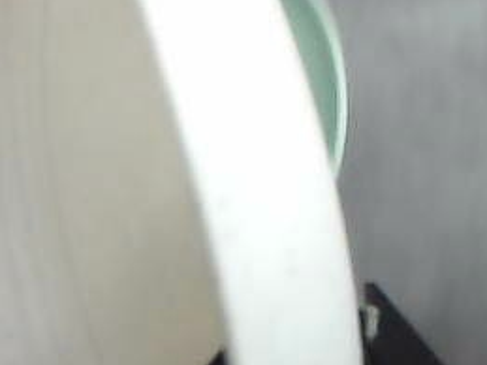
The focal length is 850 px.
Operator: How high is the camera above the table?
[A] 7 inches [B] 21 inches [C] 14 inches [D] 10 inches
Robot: C
